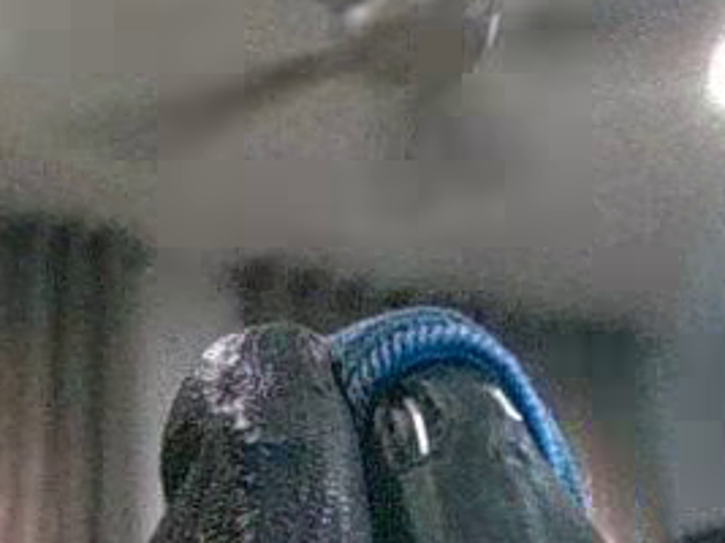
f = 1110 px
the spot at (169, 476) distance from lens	0.08 m
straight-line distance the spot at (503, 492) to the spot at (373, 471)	0.01 m
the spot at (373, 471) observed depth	0.08 m
